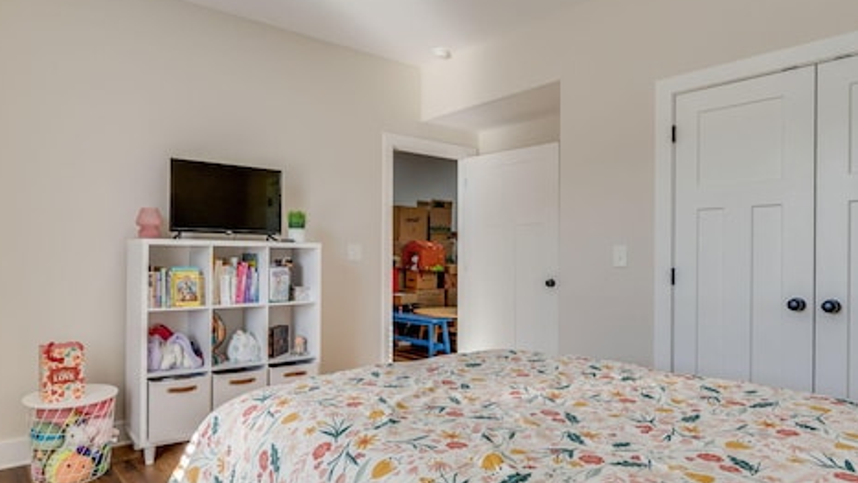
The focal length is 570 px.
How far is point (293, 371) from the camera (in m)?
3.384
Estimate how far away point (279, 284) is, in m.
3.373
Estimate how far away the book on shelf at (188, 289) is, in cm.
304.7
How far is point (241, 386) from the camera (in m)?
3.172
